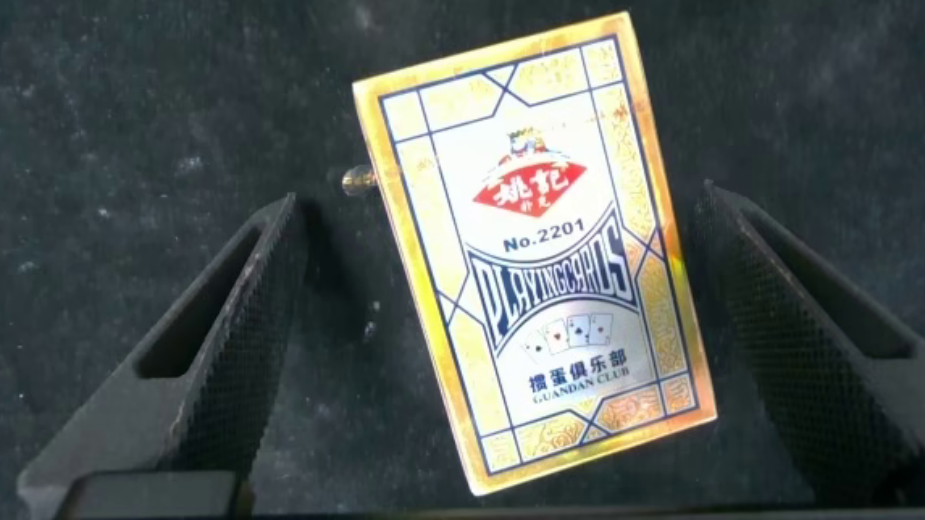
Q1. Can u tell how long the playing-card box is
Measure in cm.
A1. 9.7

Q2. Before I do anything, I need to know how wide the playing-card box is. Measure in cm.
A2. 6.3

